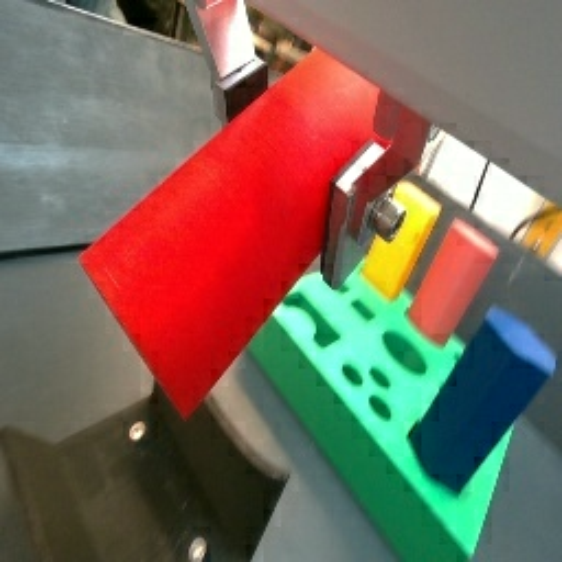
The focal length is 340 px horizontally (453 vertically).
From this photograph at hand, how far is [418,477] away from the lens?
0.258 m

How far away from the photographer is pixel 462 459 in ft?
0.819

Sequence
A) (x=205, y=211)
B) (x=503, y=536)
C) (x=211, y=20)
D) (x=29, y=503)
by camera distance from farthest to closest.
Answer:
(x=503, y=536), (x=29, y=503), (x=211, y=20), (x=205, y=211)

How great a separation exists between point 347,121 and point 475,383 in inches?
7.55

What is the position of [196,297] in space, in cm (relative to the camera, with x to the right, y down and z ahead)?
(-2.1, 0.3, 9.1)

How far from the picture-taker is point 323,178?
0.359ft

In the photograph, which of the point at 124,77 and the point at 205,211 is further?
the point at 124,77

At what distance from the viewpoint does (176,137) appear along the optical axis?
465 mm

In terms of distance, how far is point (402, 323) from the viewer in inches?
16.16

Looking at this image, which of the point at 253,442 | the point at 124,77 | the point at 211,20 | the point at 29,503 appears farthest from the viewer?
the point at 124,77

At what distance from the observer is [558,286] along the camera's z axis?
442 millimetres

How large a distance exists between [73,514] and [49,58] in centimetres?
35.0

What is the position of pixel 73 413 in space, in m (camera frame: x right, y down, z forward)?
(-0.146, 0.073, 0.247)

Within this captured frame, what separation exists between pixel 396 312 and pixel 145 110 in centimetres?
37.0

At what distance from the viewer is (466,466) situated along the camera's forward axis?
251 mm

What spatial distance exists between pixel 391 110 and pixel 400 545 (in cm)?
26.2

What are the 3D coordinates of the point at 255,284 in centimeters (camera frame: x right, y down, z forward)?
(-0.6, 0.1, 10.1)

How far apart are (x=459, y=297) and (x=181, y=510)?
32.6cm

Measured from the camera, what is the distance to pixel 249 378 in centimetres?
33.3

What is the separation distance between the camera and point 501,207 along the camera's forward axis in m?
0.906

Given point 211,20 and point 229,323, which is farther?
point 211,20

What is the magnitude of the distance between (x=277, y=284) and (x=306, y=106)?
0.150 feet

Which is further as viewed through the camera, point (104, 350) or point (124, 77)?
point (124, 77)
